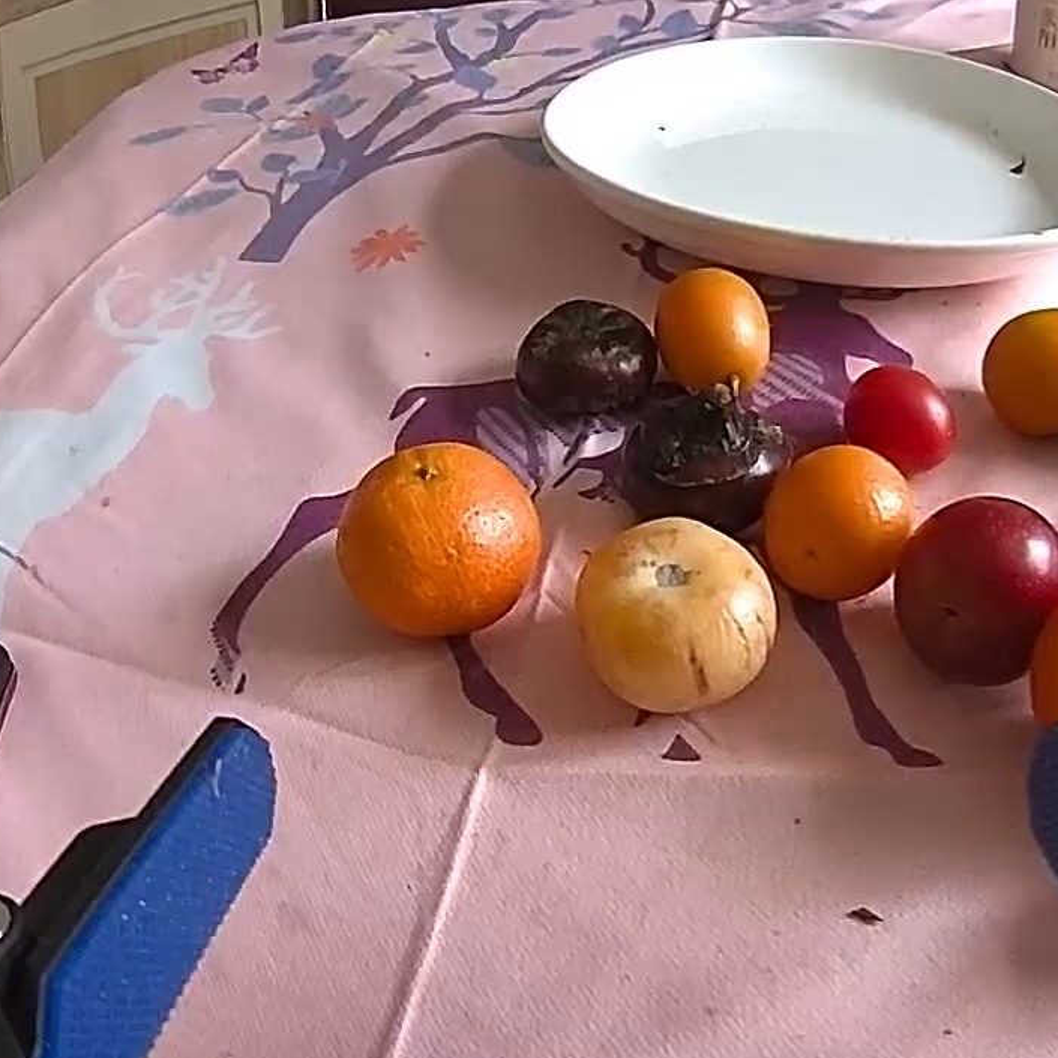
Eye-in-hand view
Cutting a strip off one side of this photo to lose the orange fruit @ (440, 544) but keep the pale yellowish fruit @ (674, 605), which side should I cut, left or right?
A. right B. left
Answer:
B
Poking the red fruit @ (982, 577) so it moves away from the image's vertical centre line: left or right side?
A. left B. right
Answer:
A
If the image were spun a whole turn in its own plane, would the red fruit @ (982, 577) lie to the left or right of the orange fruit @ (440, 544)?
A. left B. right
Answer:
B
